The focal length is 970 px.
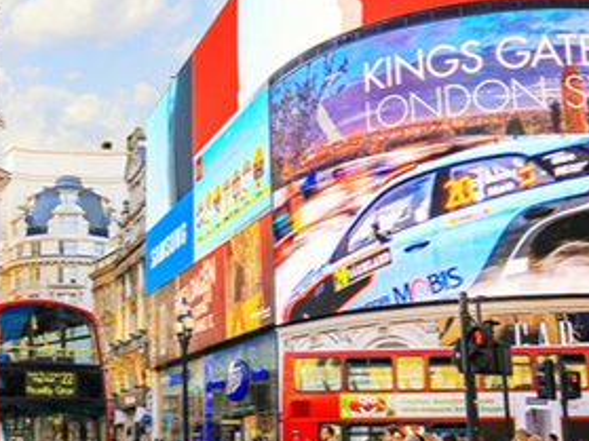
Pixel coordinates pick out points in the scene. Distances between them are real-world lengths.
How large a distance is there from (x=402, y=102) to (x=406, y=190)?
11.0 feet

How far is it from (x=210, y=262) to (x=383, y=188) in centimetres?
1491

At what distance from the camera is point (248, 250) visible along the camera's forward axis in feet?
144

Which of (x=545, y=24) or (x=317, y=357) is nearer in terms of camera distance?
(x=317, y=357)

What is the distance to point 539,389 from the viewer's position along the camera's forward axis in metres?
22.8

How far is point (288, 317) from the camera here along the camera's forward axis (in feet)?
127

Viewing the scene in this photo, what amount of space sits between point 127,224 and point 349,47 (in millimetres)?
33180

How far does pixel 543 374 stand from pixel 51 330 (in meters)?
11.4

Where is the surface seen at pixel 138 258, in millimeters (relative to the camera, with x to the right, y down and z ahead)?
(-10376, 2519, 63646)

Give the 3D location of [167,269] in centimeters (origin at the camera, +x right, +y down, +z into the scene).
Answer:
(-715, 273, 5418)

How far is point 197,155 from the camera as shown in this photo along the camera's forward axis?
169 feet

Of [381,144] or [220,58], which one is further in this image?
[220,58]

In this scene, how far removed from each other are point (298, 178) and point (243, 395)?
1104 centimetres

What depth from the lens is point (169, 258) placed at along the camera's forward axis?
53.8 meters

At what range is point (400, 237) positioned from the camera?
35287 mm

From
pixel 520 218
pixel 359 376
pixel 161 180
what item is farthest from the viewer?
pixel 161 180

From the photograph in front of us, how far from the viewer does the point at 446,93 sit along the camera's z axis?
116 feet

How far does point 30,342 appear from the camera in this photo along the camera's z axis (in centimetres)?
1701

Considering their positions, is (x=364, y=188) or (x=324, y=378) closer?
(x=324, y=378)

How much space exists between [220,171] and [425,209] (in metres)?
15.4

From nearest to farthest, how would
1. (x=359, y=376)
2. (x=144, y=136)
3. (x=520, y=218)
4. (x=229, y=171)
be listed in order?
(x=359, y=376) < (x=520, y=218) < (x=229, y=171) < (x=144, y=136)

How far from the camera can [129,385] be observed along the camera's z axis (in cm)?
6521

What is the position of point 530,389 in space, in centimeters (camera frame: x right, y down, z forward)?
(599, 430, 2506)
